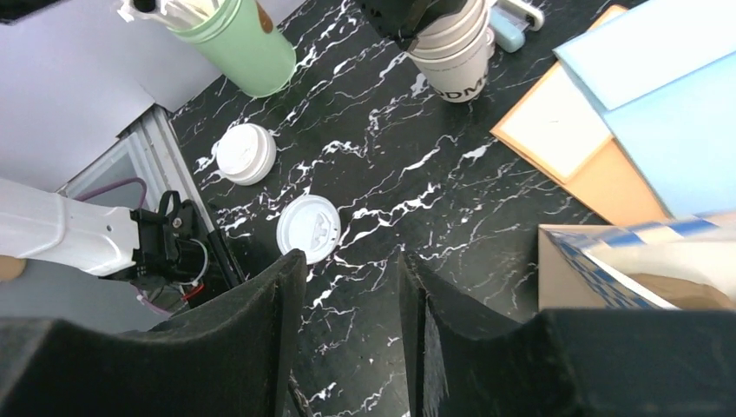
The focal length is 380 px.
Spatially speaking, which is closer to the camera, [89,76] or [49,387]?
[49,387]

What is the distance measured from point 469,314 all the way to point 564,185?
0.388 meters

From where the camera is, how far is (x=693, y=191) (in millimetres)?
365

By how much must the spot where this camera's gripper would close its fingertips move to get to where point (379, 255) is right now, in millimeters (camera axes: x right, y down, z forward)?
(22, 36, 318)

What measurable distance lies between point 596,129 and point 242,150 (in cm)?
44.9

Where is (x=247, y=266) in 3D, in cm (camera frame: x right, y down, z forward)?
(-16.9, 7.5, 52.5)

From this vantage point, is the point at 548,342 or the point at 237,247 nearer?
the point at 548,342

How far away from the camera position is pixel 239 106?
59.8cm

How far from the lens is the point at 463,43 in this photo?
33.0cm

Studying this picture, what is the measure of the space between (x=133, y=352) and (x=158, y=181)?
0.661 m

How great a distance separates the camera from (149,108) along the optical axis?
0.667 metres

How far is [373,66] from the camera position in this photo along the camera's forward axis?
1.753 feet

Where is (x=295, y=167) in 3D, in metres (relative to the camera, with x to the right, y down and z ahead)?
(-0.104, -0.064, 0.537)

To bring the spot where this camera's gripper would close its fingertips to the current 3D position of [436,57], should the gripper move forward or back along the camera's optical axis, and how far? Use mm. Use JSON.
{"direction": "forward", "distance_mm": 192}

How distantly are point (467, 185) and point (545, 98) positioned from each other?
0.448 feet

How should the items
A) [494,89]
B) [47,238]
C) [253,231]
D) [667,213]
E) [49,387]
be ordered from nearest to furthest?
[49,387]
[47,238]
[667,213]
[494,89]
[253,231]

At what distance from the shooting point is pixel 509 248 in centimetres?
42.2

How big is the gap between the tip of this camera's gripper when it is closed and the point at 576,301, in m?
0.276

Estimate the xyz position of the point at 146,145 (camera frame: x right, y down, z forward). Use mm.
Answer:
(-385, -116, 647)

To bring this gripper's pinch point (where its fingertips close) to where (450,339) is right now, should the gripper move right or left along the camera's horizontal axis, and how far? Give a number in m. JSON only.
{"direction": "right", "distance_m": 0.021}

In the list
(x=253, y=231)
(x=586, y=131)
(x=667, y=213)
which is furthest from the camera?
(x=253, y=231)

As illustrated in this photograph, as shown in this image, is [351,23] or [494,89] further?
[351,23]

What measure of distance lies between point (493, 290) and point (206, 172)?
45.5cm

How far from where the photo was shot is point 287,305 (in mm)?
121

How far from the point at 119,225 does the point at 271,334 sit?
0.379 m

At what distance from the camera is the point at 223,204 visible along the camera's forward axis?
1.847 feet

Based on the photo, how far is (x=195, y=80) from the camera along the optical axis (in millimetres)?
638
